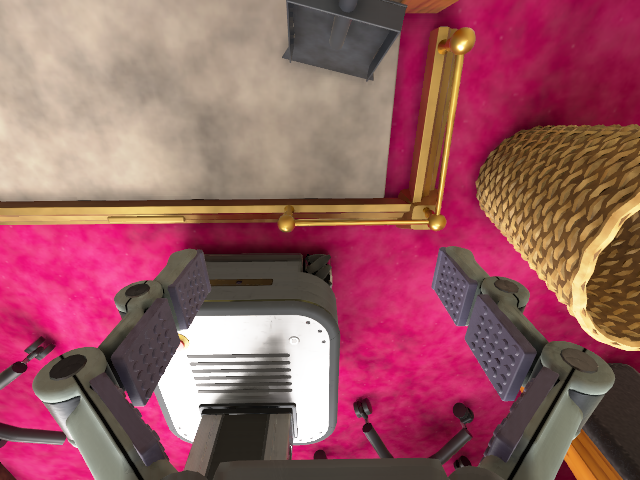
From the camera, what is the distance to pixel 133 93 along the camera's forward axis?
1.901ft

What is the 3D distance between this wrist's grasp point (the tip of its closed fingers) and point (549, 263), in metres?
0.45

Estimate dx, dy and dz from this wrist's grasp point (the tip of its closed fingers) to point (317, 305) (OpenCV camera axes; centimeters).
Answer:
(-0.6, 11.4, 43.5)

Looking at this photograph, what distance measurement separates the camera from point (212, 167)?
64.9cm

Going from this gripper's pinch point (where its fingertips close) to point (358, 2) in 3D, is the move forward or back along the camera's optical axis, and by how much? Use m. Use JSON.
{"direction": "forward", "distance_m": 0.202}

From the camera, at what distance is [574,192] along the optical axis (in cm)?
40.8

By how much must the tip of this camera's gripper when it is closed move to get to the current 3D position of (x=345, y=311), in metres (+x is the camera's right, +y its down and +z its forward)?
(0.075, 0.199, 0.736)

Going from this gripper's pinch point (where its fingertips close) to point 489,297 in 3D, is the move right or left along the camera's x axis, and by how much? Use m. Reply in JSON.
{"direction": "right", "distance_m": 0.058}

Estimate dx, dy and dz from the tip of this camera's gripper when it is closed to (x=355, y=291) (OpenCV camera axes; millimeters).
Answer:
(100, 134, 702)

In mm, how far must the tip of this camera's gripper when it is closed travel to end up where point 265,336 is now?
487

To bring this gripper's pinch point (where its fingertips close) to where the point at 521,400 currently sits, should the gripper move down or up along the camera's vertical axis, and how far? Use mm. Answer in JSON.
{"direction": "down", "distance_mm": 24}

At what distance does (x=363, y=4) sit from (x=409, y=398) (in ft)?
3.76

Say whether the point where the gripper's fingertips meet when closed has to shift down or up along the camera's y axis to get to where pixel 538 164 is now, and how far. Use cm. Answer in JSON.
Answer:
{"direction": "up", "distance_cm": 14.0}

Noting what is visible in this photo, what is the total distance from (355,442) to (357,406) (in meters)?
0.28

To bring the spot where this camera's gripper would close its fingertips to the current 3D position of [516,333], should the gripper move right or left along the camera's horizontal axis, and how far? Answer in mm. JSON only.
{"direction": "right", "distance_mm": 57}

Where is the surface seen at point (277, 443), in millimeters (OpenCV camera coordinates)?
(-87, 419, 609)

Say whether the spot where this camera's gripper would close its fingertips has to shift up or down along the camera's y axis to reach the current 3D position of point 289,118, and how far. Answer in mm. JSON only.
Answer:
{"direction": "up", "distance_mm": 261}

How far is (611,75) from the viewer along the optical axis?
23.51 inches

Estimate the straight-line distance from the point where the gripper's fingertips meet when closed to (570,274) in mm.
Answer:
422

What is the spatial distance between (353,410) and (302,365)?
62.4 centimetres
